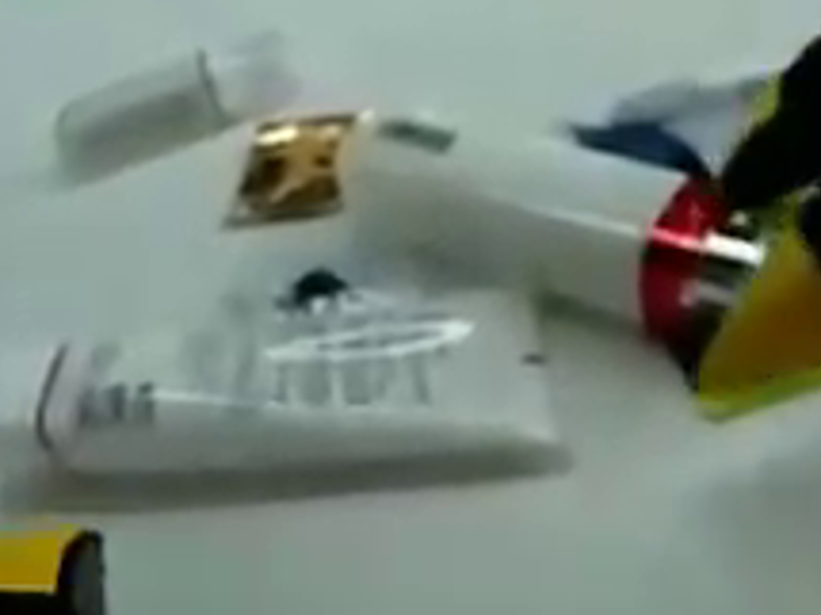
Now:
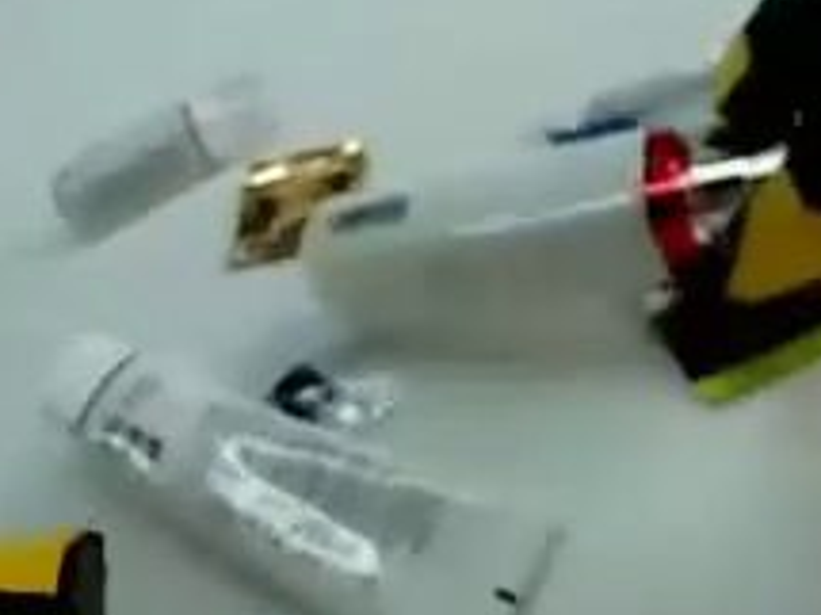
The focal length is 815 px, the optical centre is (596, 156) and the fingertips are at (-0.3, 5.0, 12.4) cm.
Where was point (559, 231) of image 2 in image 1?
[573, 227]
